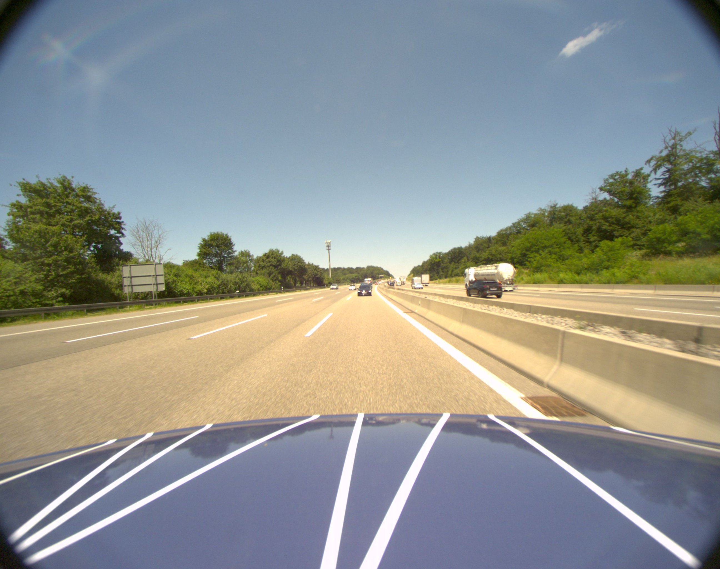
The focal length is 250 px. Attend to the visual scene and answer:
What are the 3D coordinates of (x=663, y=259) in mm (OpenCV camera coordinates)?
(36716, -3419, 30738)

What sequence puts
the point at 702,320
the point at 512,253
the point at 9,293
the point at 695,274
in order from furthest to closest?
1. the point at 512,253
2. the point at 695,274
3. the point at 9,293
4. the point at 702,320

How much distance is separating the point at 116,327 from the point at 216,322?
4.21m

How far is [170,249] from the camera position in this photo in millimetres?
31711

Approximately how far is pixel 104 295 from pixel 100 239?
623cm

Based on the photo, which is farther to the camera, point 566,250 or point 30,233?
point 566,250

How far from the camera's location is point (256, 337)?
833 cm

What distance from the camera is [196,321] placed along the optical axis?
12.6 m

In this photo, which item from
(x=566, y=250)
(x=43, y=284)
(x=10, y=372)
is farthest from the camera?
(x=566, y=250)

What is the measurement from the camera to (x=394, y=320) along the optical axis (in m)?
11.2

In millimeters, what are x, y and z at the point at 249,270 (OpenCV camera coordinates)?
(-23347, -3486, 52486)

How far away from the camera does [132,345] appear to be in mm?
7641

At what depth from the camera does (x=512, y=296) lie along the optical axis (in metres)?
18.6

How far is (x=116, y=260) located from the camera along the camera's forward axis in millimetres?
25104

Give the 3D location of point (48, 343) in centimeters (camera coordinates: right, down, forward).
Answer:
(-1021, 184, 824)

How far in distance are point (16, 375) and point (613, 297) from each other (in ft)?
98.5

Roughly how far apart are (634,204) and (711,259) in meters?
51.8

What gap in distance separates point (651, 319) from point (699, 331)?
244cm

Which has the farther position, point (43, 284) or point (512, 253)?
point (512, 253)

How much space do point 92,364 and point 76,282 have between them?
802 inches

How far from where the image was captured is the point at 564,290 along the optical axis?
30.0 meters

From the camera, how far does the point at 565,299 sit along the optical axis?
759 inches

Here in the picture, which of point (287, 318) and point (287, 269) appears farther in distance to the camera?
point (287, 269)
